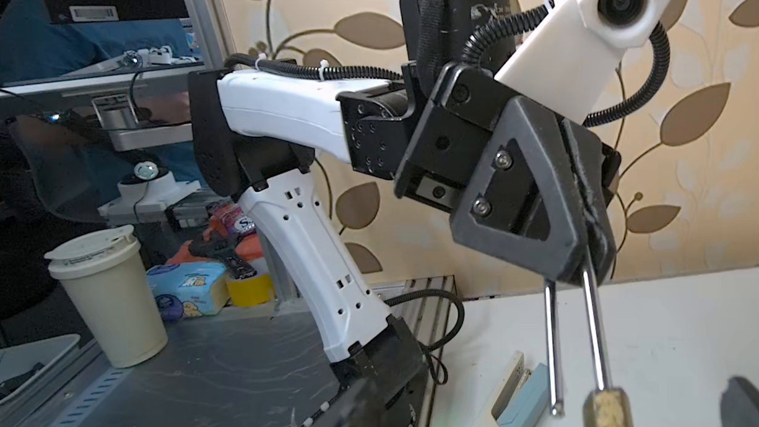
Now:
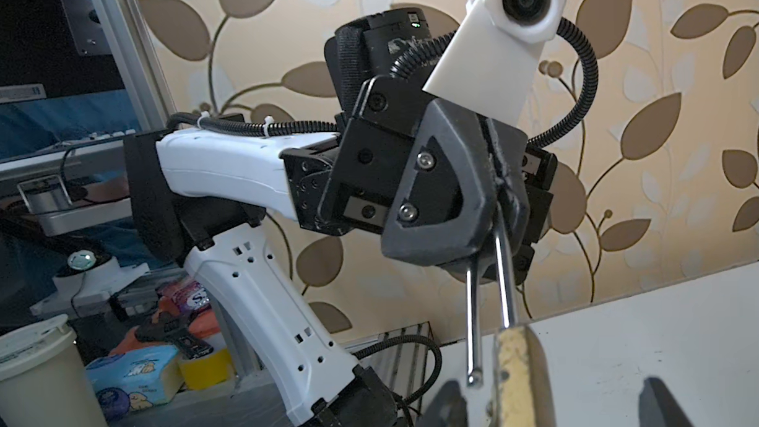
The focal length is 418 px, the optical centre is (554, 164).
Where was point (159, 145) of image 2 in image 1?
[220, 84]
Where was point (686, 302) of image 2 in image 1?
[706, 294]
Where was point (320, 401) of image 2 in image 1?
[356, 344]
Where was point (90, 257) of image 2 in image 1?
[153, 168]
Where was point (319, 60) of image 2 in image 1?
[374, 11]
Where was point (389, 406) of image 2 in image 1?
[416, 355]
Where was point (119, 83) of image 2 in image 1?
[183, 11]
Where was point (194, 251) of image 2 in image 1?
[249, 191]
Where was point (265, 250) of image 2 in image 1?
[313, 197]
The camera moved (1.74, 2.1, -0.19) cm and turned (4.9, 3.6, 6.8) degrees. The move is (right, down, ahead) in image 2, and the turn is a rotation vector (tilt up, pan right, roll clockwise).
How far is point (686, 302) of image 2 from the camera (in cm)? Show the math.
Same point in image 1: (706, 294)
Lens distortion: small, but non-square pixels can throw off triangulation
Depth: about 74.8 cm
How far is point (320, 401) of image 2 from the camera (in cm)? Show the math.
Same point in image 1: (356, 344)
Lens distortion: small, but non-square pixels can throw off triangulation
Depth: about 41.9 cm
